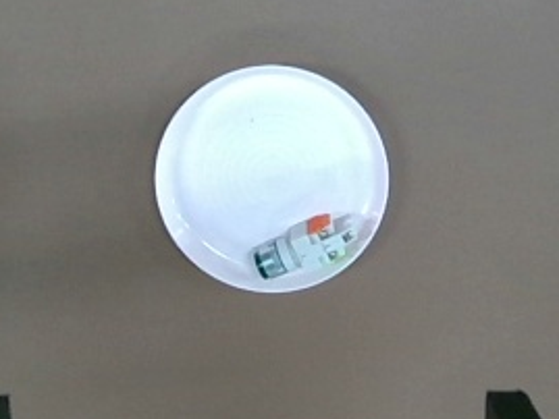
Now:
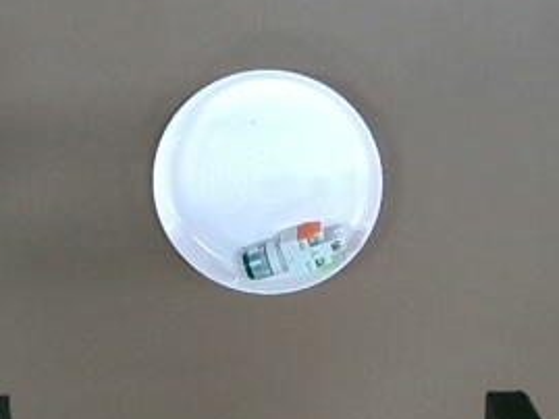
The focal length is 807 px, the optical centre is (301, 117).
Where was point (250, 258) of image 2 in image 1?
[261, 257]
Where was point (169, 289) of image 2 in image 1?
[184, 296]
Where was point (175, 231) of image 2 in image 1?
[183, 237]
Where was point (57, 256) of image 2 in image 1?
[67, 274]
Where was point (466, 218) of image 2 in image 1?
[476, 196]
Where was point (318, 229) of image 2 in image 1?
[328, 221]
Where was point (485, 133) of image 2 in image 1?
[487, 108]
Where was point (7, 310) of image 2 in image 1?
[23, 333]
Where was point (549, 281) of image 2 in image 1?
out of view
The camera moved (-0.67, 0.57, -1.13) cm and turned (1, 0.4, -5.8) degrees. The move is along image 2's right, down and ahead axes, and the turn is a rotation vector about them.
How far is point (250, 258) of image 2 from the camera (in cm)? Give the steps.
Same point in image 1: (261, 257)
Lens distortion: small
Without the rotation = (261, 257) rotated by (-1, -0.4, 5.8) degrees = (241, 267)
Parallax in x = 241 − 250 = -9 px, too small to triangulate
Depth ≈ 65.1 cm
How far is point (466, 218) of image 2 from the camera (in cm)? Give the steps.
Same point in image 1: (476, 196)
Lens distortion: small
Without the rotation = (476, 196) rotated by (-1, -0.4, 5.8) degrees = (461, 227)
Parallax in y = 227 − 218 = 9 px, too small to triangulate
Depth ≈ 66.7 cm
